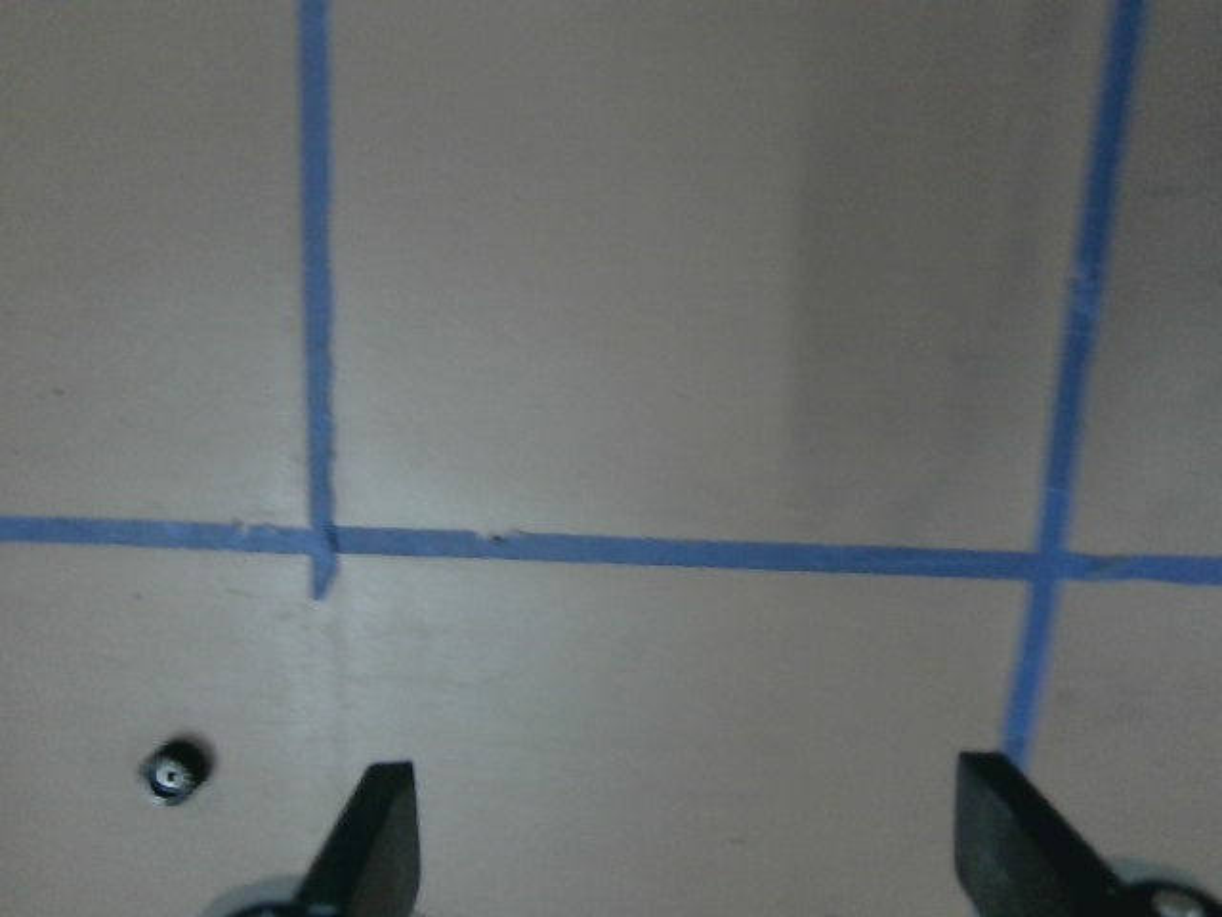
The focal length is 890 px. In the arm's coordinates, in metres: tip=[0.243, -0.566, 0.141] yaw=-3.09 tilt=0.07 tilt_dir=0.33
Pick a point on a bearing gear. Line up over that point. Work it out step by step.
Bearing gear: pixel (174, 770)
Where the gripper would land: (681, 569)
Gap right in the picture ≈ -0.189 m
Gap up in the picture ≈ -0.076 m
Picture right, in the arm's axes = (cos(yaw), sin(yaw)) = (cos(-3.09), sin(-3.09)) = (-0.999, -0.052)
Picture up, in the arm's axes = (-sin(yaw), cos(yaw)) = (0.052, -0.999)
Move = gap right · picture right + gap up · picture up = -0.189 · (-0.999, -0.052) + (-0.076) · (0.052, -0.999) = (0.185, 0.086) m
New position = tip + move = (0.243, -0.566) + (0.185, 0.086) = (0.428, -0.480) m
Distance to move = √(0.185² + 0.086²) = 0.204 m
Lined up to begin with (within 0.02 m)? 0.204 ≥ 0.02, so no
